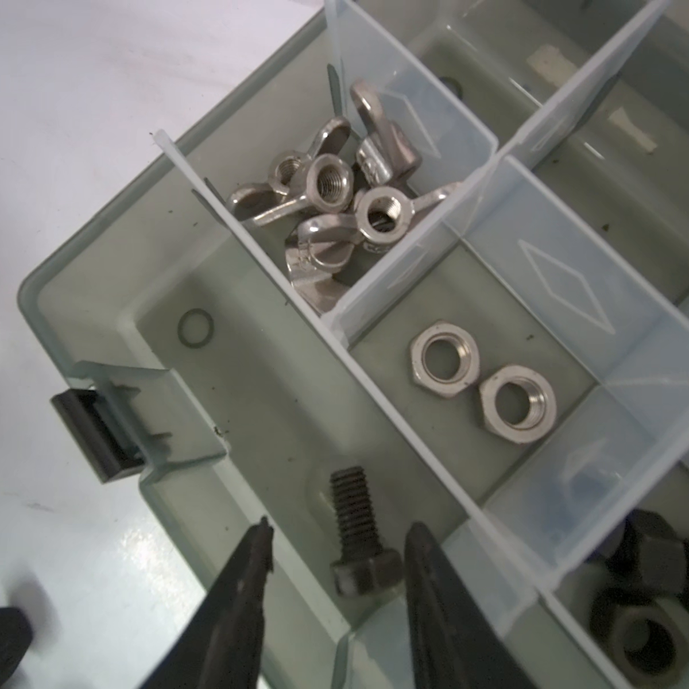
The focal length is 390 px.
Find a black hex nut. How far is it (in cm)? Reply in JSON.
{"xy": [648, 563], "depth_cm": 11.1}
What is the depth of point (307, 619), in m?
0.123
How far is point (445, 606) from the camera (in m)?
0.067
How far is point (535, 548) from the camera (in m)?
0.092
